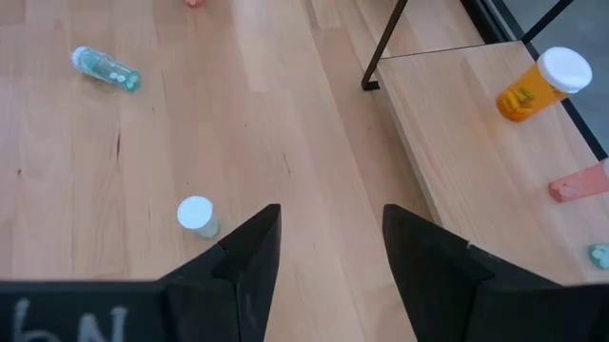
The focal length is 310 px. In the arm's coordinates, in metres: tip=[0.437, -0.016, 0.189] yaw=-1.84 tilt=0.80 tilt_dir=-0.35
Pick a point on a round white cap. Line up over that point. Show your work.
Round white cap: at (195, 209)
Where the gripper would land: (297, 277)
Error right in the image ≈ -0.085 m
Error up in the image ≈ 0.043 m
Image right, in the arm's axes = (cos(yaw), sin(yaw)) = (cos(-1.84), sin(-1.84)) = (-0.266, -0.964)
Image up, in the arm's axes = (-sin(yaw), cos(yaw)) = (0.964, -0.266)
Move = error right · image right + error up · image up = -0.085 · (-0.266, -0.964) + 0.043 · (0.964, -0.266) = (0.064, 0.071) m
Goal = tip + move = (0.437, -0.016) + (0.064, 0.071) = (0.501, 0.055) m
Length of the move = √(0.064² + 0.071²) = 0.096 m
Already lined up (within 0.02 m)? 0.096 ≥ 0.02, so no
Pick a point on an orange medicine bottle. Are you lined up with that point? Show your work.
Orange medicine bottle: at (559, 75)
Where the gripper would land: (297, 277)
Error right in the image ≈ 0.220 m
Error up in the image ≈ 0.159 m
Image right, in the arm's axes = (cos(yaw), sin(yaw)) = (cos(-1.84), sin(-1.84)) = (-0.266, -0.964)
Image up, in the arm's axes = (-sin(yaw), cos(yaw)) = (0.964, -0.266)
Move = error right · image right + error up · image up = 0.220 · (-0.266, -0.964) + 0.159 · (0.964, -0.266) = (0.095, -0.254) m
Goal = tip + move = (0.437, -0.016) + (0.095, -0.254) = (0.532, -0.270) m
Length of the move = √(0.095² + (-0.254)²) = 0.271 m
Lined up (within 0.02 m)? 0.271 ≥ 0.02, so no
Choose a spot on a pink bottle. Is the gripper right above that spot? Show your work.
Pink bottle: at (582, 184)
Where the gripper would land: (297, 277)
Error right in the image ≈ 0.247 m
Error up in the image ≈ 0.073 m
Image right, in the arm's axes = (cos(yaw), sin(yaw)) = (cos(-1.84), sin(-1.84)) = (-0.266, -0.964)
Image up, in the arm's axes = (-sin(yaw), cos(yaw)) = (0.964, -0.266)
Move = error right · image right + error up · image up = 0.247 · (-0.266, -0.964) + 0.073 · (0.964, -0.266) = (0.005, -0.258) m
Goal = tip + move = (0.437, -0.016) + (0.005, -0.258) = (0.442, -0.274) m
Length of the move = √(0.005² + (-0.258)²) = 0.258 m
Lined up (within 0.02 m)? 0.258 ≥ 0.02, so no
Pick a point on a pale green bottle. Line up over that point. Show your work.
Pale green bottle: at (96, 65)
Where the gripper would land: (297, 277)
Error right in the image ≈ -0.220 m
Error up in the image ≈ 0.207 m
Image right, in the arm's axes = (cos(yaw), sin(yaw)) = (cos(-1.84), sin(-1.84)) = (-0.266, -0.964)
Image up, in the arm's axes = (-sin(yaw), cos(yaw)) = (0.964, -0.266)
Move = error right · image right + error up · image up = -0.220 · (-0.266, -0.964) + 0.207 · (0.964, -0.266) = (0.258, 0.157) m
Goal = tip + move = (0.437, -0.016) + (0.258, 0.157) = (0.695, 0.141) m
Length of the move = √(0.258² + 0.157²) = 0.302 m
Already lined up (within 0.02 m)? 0.302 ≥ 0.02, so no
